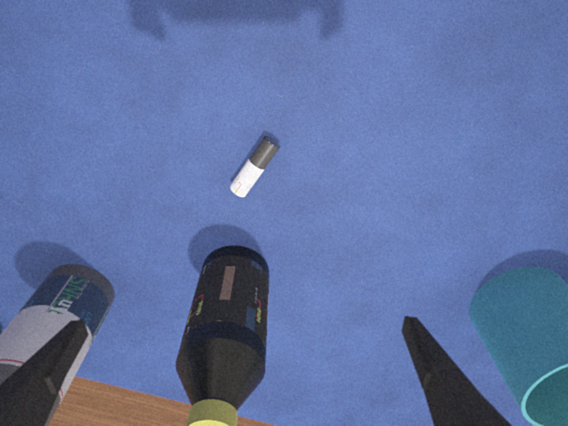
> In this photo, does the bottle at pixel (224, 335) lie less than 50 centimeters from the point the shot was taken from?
Yep
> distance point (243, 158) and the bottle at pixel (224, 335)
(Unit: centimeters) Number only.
13.2
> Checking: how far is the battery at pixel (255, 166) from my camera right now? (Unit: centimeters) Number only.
29.1
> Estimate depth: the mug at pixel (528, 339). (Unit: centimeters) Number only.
30.7
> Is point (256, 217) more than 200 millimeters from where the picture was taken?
Yep
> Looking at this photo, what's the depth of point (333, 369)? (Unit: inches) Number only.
17.0
